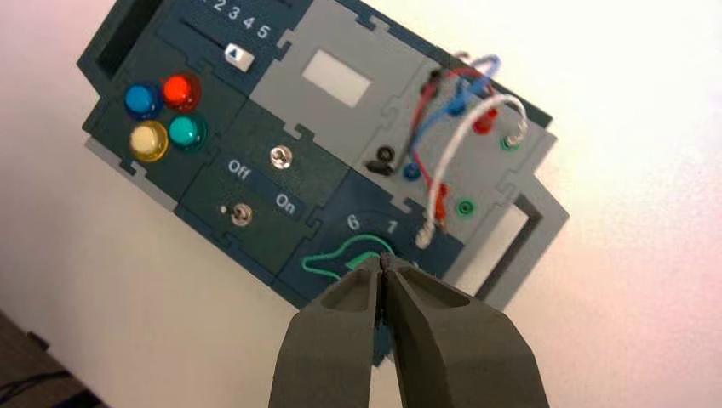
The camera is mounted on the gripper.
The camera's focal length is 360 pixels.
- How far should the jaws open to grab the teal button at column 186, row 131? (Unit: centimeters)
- 2.7 centimetres.
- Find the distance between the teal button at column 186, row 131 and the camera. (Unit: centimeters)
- 28.0 centimetres.
